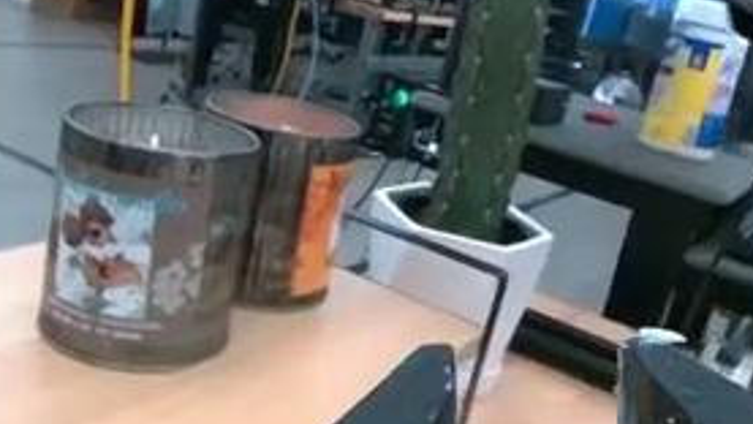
Input: From the image, estimate how long the round can seen at (156, 164) really is.
Output: Approximately 10.6 cm
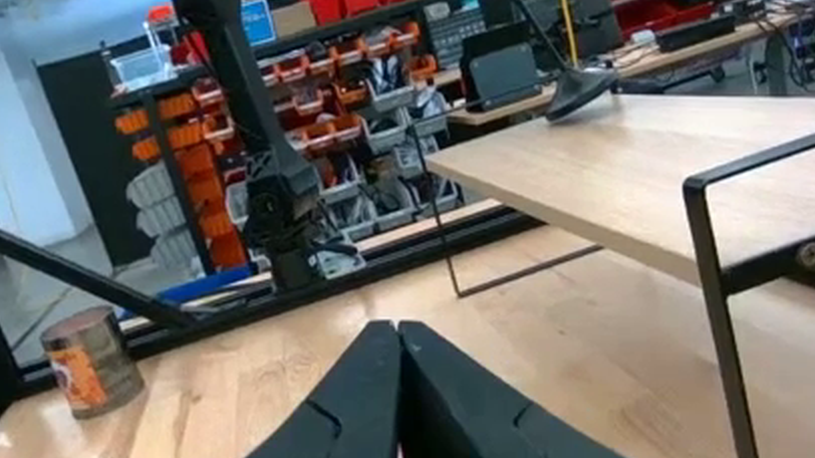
Input: From the image, estimate how long the can seen at (99, 380) really is.
Output: Approximately 10.1 cm
